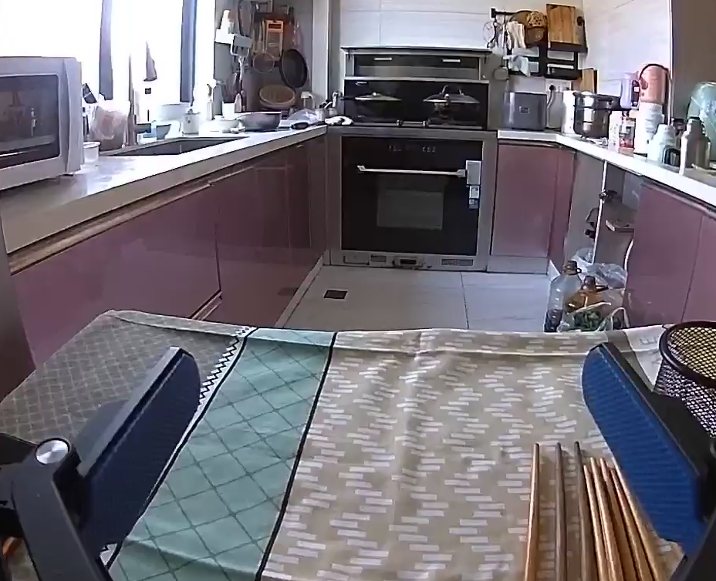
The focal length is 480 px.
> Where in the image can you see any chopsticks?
(x=602, y=549)
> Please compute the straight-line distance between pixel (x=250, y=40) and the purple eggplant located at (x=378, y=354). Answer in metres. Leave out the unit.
Not found.
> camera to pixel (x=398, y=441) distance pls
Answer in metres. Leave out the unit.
0.34
